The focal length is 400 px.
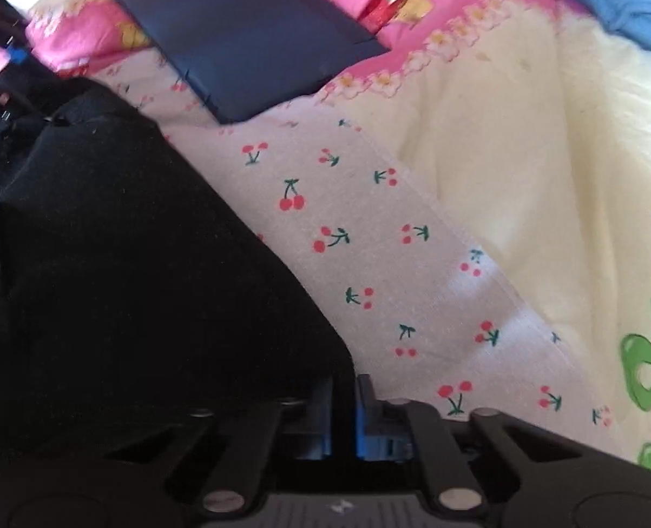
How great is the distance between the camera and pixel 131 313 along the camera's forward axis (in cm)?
13.3

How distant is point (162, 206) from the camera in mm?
156

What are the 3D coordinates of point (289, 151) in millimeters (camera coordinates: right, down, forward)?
(-19, -59, 204)

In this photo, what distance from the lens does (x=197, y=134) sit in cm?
22.0

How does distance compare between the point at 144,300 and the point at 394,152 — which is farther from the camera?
the point at 394,152

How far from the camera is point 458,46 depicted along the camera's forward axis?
22.2cm

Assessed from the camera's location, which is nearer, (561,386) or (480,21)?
(561,386)

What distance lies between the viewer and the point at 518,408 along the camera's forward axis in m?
0.137

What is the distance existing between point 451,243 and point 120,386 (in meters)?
0.145

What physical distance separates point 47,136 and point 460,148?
0.231 metres

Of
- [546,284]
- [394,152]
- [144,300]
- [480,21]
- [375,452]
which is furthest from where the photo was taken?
[480,21]

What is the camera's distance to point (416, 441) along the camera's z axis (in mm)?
72

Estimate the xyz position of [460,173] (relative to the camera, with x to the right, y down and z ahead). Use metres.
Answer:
(0.066, -0.046, 0.188)

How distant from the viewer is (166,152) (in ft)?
0.584

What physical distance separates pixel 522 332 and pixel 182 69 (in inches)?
10.60

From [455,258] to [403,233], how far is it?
1.01 inches

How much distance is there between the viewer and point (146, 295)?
13.6cm
